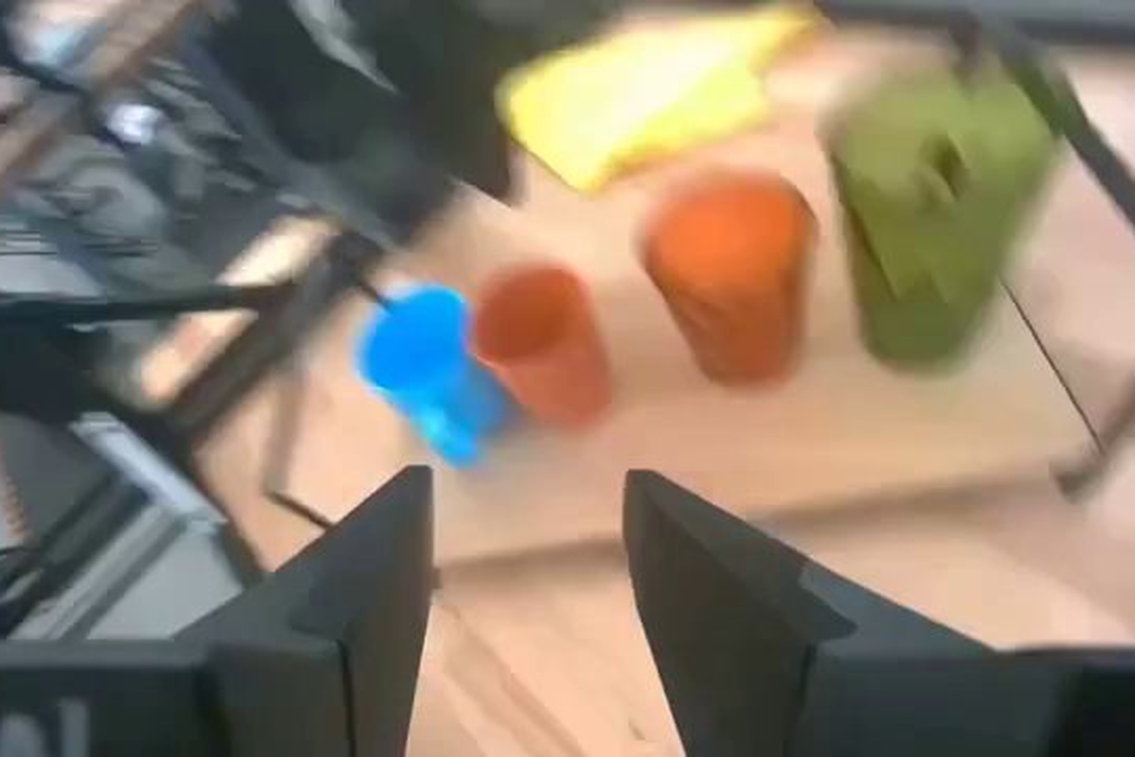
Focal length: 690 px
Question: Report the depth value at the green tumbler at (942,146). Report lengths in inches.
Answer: 12.5

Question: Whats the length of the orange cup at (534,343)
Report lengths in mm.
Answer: 117

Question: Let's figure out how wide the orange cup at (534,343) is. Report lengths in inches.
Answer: 2.9

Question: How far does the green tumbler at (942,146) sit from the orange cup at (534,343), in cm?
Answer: 24.5

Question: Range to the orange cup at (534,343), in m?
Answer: 0.464

